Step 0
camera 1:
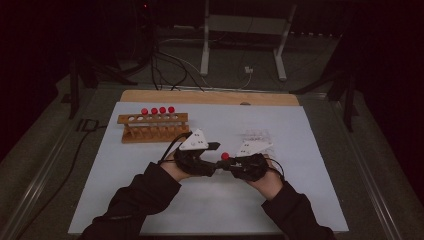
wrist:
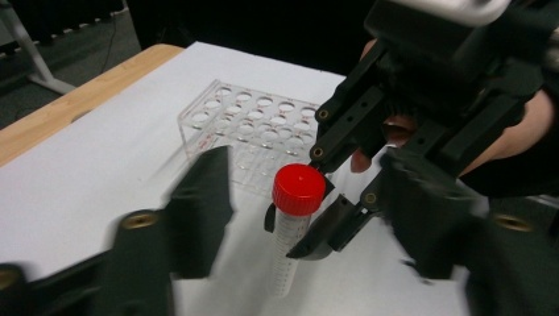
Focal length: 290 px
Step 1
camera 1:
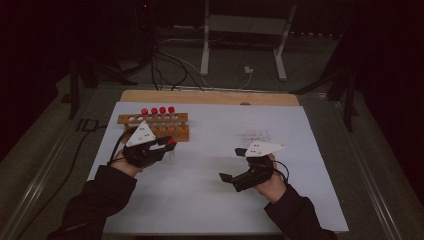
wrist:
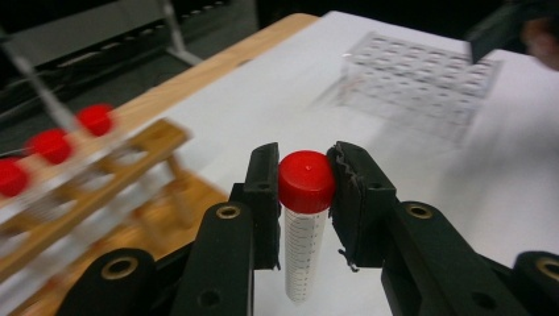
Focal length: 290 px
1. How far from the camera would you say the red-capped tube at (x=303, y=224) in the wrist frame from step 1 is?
Approximately 9.9 cm
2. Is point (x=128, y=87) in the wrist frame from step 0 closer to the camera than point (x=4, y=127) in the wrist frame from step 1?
Yes
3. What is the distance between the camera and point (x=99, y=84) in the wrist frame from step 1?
Approximately 162.2 cm
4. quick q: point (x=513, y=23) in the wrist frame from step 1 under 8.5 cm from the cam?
No
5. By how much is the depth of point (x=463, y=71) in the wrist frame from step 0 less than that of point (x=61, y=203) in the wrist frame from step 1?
7.8 cm
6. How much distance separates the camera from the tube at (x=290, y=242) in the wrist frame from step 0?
Approximately 13.7 cm
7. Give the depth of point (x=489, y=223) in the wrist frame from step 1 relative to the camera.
Approximately 26.0 cm
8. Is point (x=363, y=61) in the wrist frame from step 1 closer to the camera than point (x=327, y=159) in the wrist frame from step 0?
No
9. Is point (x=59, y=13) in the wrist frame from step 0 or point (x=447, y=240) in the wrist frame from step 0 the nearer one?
Point (x=447, y=240) in the wrist frame from step 0
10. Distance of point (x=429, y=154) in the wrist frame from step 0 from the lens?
Approximately 12.5 cm
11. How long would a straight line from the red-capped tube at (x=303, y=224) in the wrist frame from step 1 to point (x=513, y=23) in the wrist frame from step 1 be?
Approximately 22.5 cm
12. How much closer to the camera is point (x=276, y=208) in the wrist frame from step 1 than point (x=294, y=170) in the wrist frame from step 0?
4.6 cm
